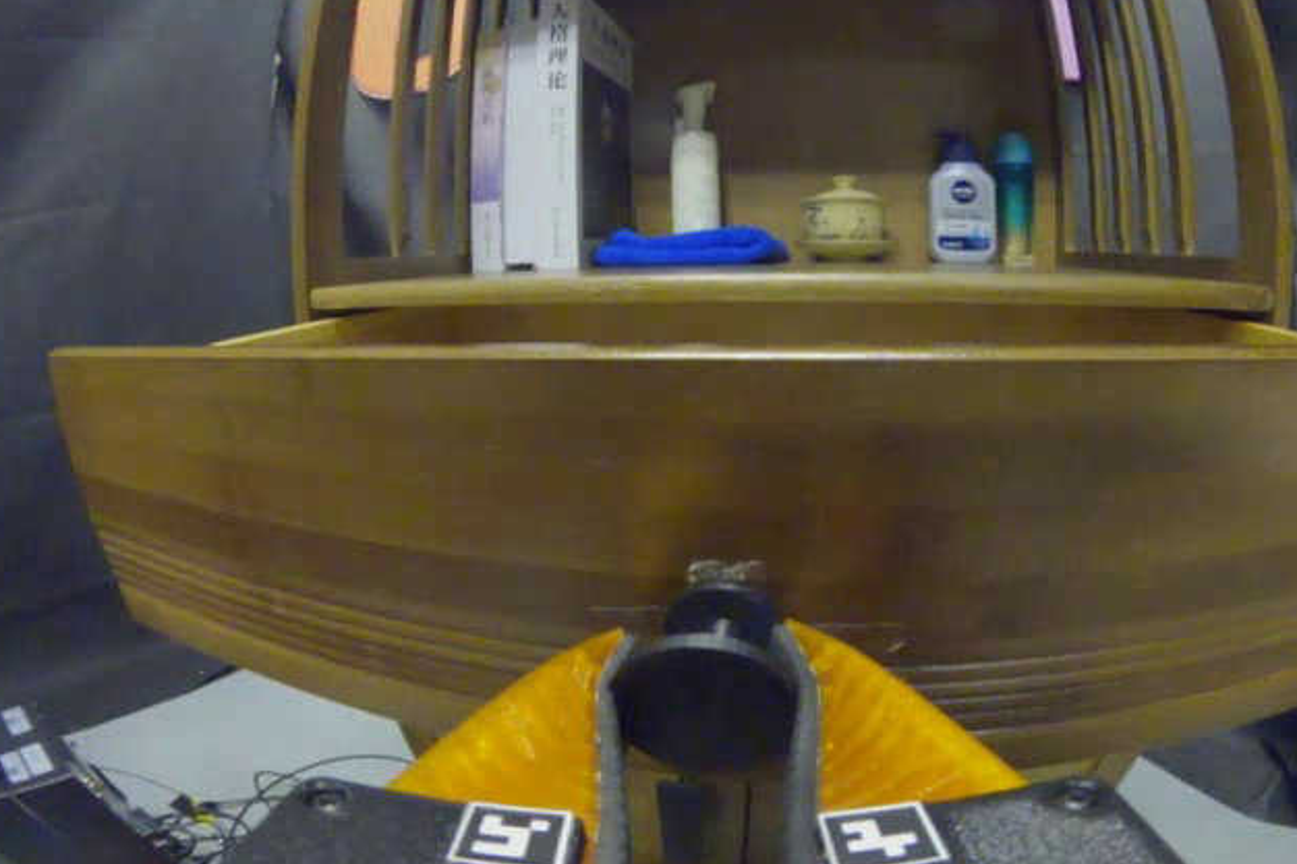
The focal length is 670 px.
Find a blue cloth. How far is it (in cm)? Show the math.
Pixel: (732, 245)
Edge pixels: (595, 250), (781, 244)
Size in pixels = √((781 - 595)² + (250 - 244)²) = 186 px
True size ≈ 14.4 cm
Depth = focal length · true size / size in pixels = 670 · 14.4 / 186 = 51.9 cm
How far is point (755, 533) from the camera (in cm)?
13.2
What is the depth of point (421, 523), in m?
0.141
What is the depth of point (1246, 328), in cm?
25.4
